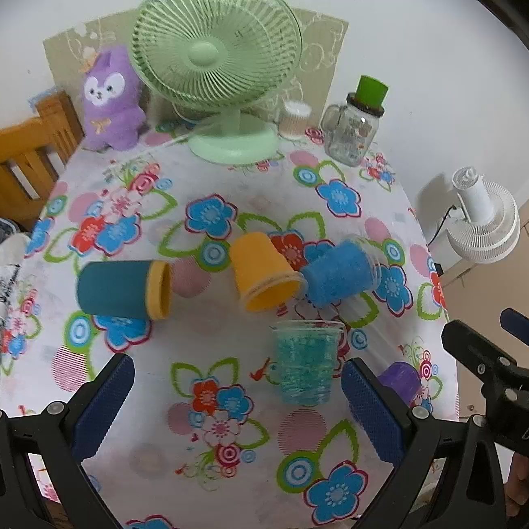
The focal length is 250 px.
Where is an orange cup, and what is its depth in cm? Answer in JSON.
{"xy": [266, 280], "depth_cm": 23.5}
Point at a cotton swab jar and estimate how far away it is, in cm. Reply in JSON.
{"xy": [295, 112], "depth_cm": 38.6}
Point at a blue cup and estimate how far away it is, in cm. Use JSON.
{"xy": [347, 270], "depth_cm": 25.9}
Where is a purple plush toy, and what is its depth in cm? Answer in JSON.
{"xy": [114, 116], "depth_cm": 34.8}
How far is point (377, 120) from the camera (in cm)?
32.2
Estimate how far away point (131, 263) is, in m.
0.257
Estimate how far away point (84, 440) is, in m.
0.061
